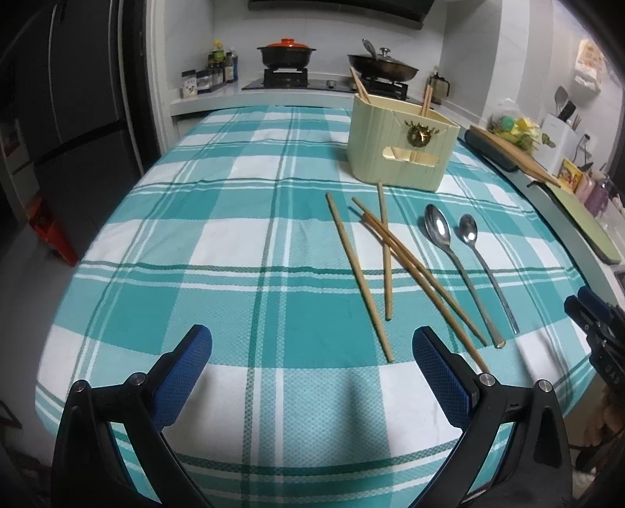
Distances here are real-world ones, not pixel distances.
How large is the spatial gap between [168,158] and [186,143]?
0.082m

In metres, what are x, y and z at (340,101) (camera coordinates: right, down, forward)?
(0.100, -0.518, 0.669)

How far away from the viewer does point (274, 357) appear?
17.0cm

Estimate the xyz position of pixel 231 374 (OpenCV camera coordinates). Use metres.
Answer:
(-0.059, 0.085, 0.157)

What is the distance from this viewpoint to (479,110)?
733 mm

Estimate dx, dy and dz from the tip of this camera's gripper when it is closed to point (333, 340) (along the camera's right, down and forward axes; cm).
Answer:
(1.8, 3.0, 5.2)

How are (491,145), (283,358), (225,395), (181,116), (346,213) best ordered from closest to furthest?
(225,395), (283,358), (346,213), (491,145), (181,116)

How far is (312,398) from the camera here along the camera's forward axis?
150 millimetres

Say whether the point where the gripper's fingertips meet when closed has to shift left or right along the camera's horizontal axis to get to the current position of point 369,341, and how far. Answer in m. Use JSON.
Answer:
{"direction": "right", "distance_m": 0.048}

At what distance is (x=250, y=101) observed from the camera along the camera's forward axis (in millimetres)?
649

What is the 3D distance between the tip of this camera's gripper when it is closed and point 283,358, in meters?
0.060

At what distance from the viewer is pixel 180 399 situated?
7.1 cm

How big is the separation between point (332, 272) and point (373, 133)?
21.1 cm

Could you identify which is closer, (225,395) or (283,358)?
(225,395)

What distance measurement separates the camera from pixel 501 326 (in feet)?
0.632

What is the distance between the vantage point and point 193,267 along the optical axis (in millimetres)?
224

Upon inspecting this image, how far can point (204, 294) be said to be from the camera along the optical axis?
203mm

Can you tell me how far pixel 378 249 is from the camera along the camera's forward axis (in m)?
0.257

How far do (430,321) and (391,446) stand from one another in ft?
0.386

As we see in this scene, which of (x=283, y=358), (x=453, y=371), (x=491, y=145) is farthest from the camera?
(x=491, y=145)

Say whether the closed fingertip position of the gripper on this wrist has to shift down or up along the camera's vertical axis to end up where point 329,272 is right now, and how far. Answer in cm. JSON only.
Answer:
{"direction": "up", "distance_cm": 2.1}

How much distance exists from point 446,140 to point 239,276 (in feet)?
1.133

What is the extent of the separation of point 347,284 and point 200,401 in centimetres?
16.1

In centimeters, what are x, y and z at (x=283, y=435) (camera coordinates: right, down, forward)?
(-1.8, 11.7, 12.9)

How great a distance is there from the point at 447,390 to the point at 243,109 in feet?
2.694

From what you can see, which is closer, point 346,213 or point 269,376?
point 269,376

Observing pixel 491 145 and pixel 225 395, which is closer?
pixel 225 395
